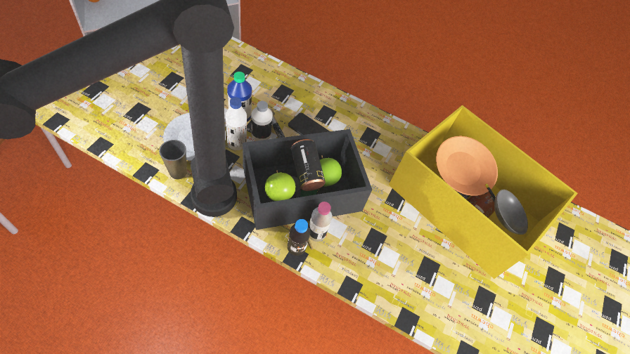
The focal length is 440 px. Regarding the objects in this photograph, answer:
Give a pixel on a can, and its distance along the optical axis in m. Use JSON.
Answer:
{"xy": [307, 165], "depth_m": 1.106}

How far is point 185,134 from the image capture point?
4.218ft

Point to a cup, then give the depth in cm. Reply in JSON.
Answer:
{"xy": [172, 153], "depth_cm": 118.4}

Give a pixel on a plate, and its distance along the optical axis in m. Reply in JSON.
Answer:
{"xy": [467, 165], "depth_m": 1.220}

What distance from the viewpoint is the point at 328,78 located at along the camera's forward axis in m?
2.685

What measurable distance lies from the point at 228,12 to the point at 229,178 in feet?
1.643

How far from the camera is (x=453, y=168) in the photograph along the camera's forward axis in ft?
3.961

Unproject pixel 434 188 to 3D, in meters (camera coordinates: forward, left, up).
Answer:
(1.143, -0.312, -0.030)

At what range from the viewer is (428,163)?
134.5cm

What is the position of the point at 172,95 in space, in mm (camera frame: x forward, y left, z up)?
(1361, 442, 252)

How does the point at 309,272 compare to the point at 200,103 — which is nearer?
the point at 200,103

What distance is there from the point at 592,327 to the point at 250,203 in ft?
3.105

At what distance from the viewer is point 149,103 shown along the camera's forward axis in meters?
1.334

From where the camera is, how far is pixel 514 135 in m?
2.628

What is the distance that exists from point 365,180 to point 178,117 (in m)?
0.588

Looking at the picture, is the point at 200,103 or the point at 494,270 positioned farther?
the point at 494,270

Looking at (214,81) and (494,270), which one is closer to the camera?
(214,81)

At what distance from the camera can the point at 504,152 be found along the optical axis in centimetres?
123.6

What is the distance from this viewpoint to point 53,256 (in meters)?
1.901

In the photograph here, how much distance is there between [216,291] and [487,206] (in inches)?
48.03

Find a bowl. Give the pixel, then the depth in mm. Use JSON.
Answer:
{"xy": [510, 212], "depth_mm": 1166}
